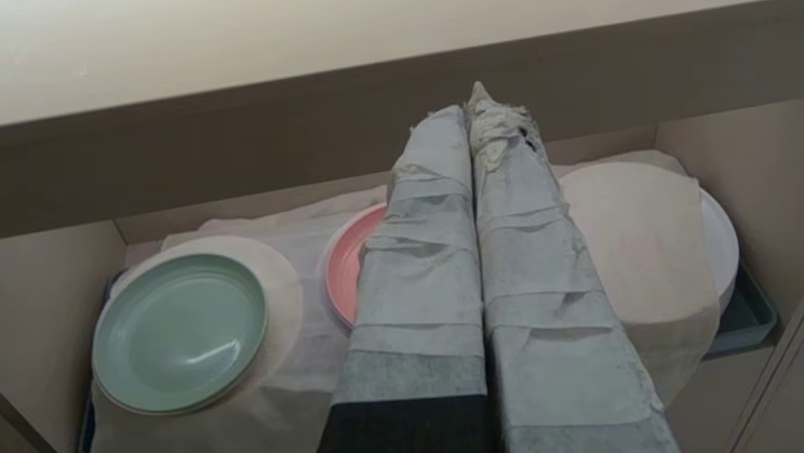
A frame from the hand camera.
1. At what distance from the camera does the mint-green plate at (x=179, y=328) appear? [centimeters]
76.0 cm.
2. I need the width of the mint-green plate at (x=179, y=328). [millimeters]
185 mm.
